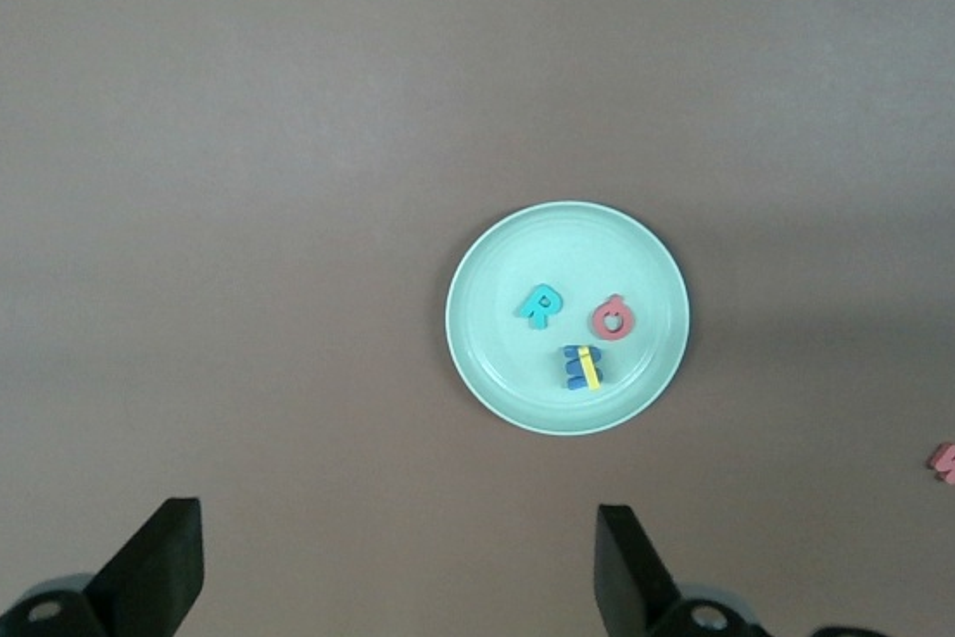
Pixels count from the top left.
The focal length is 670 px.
The gripper's remaining advance to be level with the pale mint-green round plate @ [588, 251] is 16.0 inches.
To point right at the pale mint-green round plate @ [588, 251], I need to shift 5.2 inches to the right and 2.2 inches up.
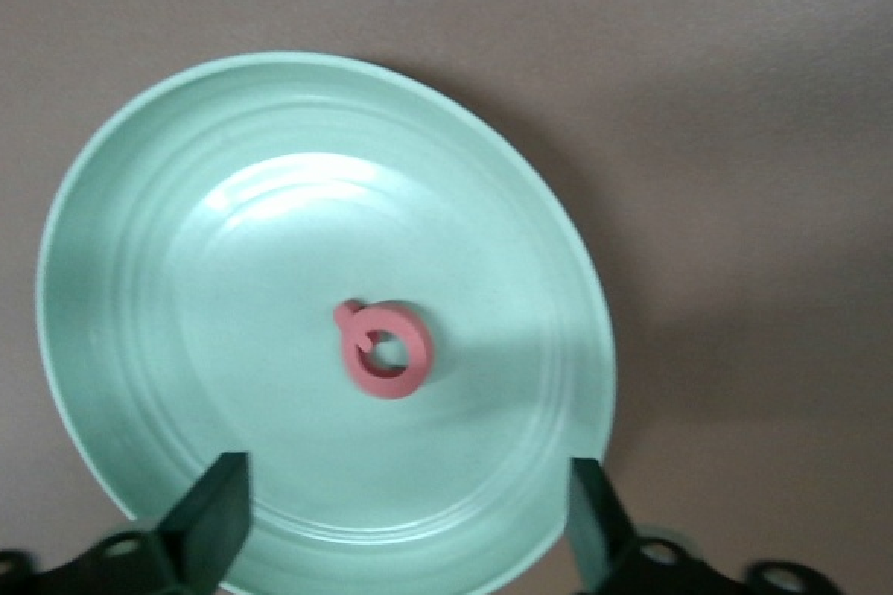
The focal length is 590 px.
The gripper's remaining advance to be level with the mint green plate @ [268, 189] is 1.8 inches.
To point right at the mint green plate @ [268, 189], I need to shift 2.0 inches to the left and 3.4 inches up.
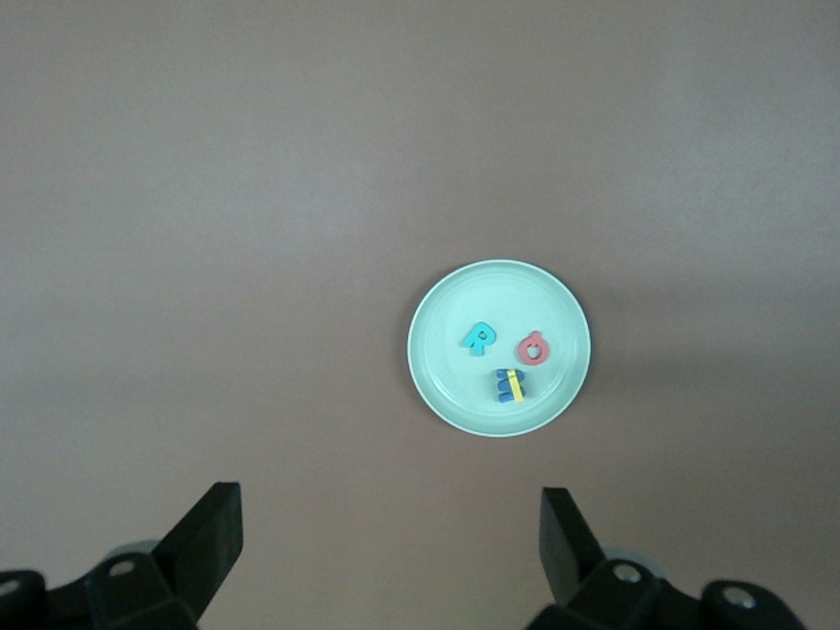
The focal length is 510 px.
The gripper's remaining advance to be level with the pale mint-green round plate @ [517, 298] is 16.1 inches.
To point right at the pale mint-green round plate @ [517, 298], I need to shift 4.5 inches to the right and 2.0 inches up.
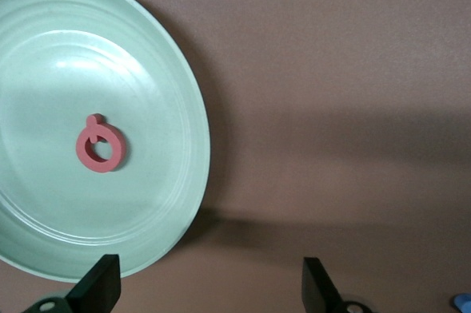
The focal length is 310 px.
The gripper's remaining advance to be level with the mint green plate @ [67, 48] is 1.8 inches.
To point right at the mint green plate @ [67, 48], I need to shift 3.8 inches to the left and 5.0 inches up.
